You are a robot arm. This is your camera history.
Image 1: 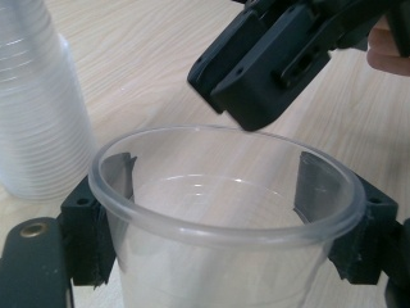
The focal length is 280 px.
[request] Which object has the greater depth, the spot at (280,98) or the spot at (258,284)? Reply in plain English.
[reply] It would be the spot at (280,98).
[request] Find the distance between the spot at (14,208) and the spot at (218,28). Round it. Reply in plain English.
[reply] Straight line: 34 centimeters.
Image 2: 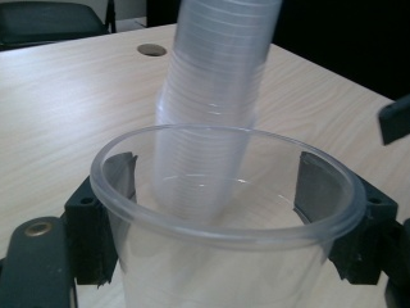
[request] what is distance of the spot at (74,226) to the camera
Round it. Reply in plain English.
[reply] 7 centimeters.
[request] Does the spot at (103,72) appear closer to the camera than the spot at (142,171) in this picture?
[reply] Nope.
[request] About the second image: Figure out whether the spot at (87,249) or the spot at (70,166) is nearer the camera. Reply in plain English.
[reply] Closer: the spot at (87,249)
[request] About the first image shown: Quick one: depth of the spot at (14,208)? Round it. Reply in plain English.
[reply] Roughly 18 centimeters from the viewpoint.
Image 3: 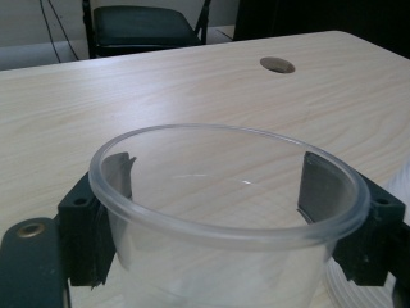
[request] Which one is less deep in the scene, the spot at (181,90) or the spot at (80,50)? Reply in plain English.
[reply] That would be the spot at (181,90).
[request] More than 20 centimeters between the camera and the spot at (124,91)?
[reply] Yep.
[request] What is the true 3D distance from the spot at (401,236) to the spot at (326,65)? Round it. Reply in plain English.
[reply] Around 39 centimeters.
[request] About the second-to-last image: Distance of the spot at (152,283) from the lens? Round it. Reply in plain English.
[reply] Estimated at 7 centimeters.
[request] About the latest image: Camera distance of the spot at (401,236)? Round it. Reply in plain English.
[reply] 7 centimeters from the camera.
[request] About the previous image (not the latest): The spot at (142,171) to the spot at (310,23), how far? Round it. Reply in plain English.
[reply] Somewhere around 95 centimeters.
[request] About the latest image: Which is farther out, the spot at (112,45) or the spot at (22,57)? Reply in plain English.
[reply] The spot at (22,57) sits farther back.
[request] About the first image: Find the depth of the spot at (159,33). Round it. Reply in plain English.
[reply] Roughly 37 centimeters from the viewpoint.
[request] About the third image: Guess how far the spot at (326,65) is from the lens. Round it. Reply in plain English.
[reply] The depth is 41 centimeters.
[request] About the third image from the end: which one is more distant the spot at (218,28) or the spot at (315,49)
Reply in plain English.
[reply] The spot at (218,28), by depth.
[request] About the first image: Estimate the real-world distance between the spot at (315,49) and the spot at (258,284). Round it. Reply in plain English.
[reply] Close to 8 centimeters.
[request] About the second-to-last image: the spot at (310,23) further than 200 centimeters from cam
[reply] Nope.
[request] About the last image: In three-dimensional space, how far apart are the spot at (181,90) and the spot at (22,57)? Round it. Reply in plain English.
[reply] They're about 111 centimeters apart.
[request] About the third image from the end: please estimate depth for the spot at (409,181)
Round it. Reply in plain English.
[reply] 24 centimeters from the camera.
